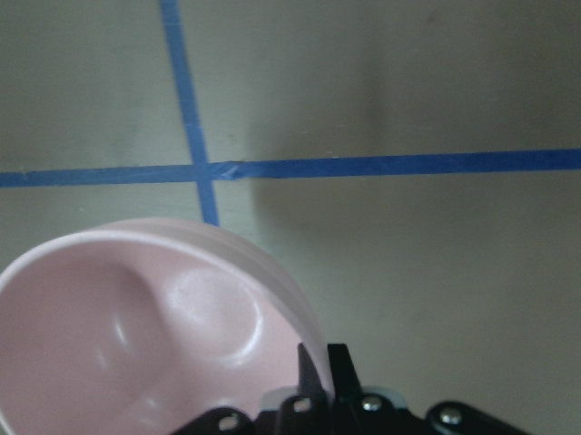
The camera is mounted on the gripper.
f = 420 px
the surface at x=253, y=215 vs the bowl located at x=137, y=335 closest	bowl located at x=137, y=335
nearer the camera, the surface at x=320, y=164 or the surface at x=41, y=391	surface at x=41, y=391
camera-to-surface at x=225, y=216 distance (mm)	239
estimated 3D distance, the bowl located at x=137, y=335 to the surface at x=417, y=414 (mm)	177
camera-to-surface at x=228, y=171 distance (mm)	228
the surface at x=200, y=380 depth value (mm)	189
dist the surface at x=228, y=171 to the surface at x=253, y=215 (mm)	28
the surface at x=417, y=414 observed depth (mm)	259
